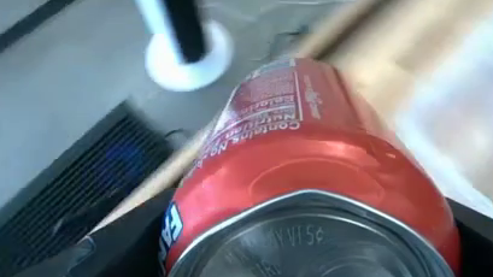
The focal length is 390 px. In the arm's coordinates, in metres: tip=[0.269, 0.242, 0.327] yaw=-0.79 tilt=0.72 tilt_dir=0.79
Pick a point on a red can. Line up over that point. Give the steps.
Red can: at (310, 195)
Where the gripper would land: (299, 206)
Gap right in the picture ≈ -0.001 m
Gap up in the picture ≈ -0.006 m (as if seen from straight overhead; perspective puts the point's pixel above the landing spot)
Picture right, in the arm's axes = (cos(yaw), sin(yaw)) = (cos(-0.79), sin(-0.79)) = (0.704, -0.710)
Picture up, in the arm's axes = (-sin(yaw), cos(yaw)) = (0.710, 0.704)
Move = gap right · picture right + gap up · picture up = -0.001 · (0.704, -0.710) + (-0.006) · (0.710, 0.704) = (-0.005, -0.004) m
Target = tip + move = (0.269, 0.242) + (-0.005, -0.004) = (0.264, 0.238) m
Length of the move = √((-0.005)² + (-0.004)²) = 0.006 m
Lined up before the move (within 0.02 m)? 0.006 < 0.02, so yes
